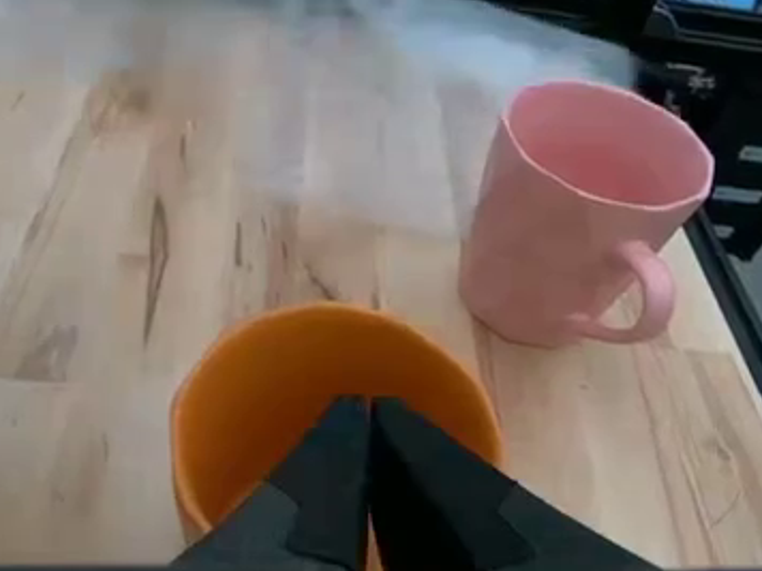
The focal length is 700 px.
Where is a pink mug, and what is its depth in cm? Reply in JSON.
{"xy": [572, 217], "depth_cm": 28.0}
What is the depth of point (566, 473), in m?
0.295
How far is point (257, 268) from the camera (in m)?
0.351
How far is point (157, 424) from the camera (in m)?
0.286
